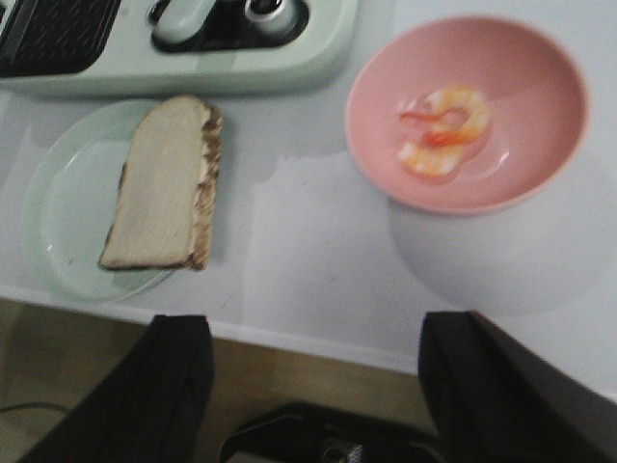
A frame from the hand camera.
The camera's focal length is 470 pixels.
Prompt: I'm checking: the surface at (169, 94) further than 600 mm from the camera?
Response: no

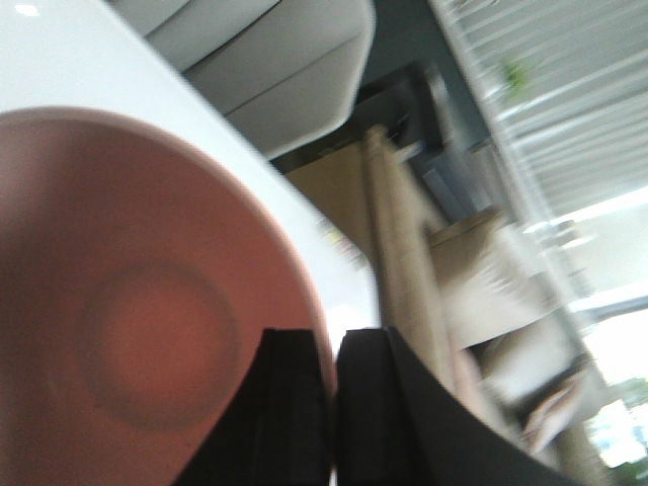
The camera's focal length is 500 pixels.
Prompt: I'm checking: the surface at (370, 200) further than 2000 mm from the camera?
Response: no

